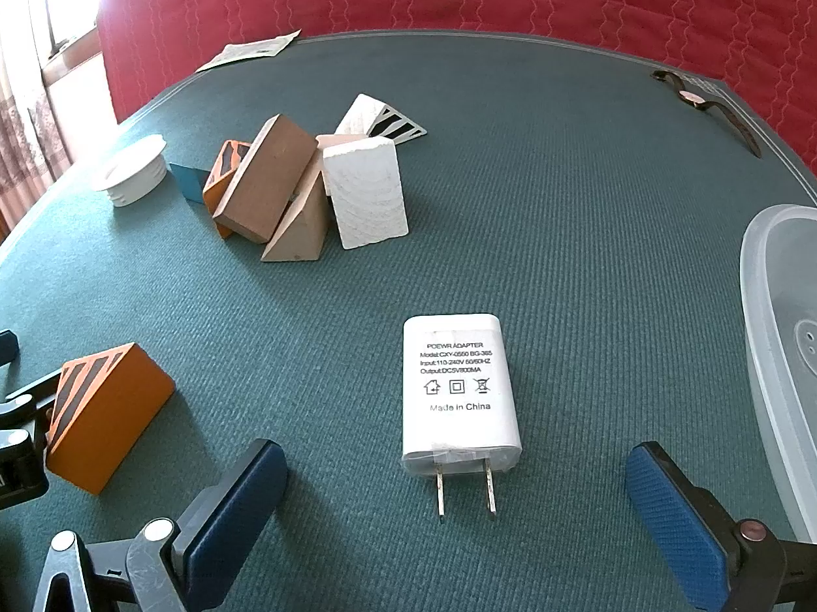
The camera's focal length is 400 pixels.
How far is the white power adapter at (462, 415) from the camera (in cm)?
10.1
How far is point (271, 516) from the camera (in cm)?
9.8
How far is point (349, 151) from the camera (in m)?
0.145
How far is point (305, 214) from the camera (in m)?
0.143
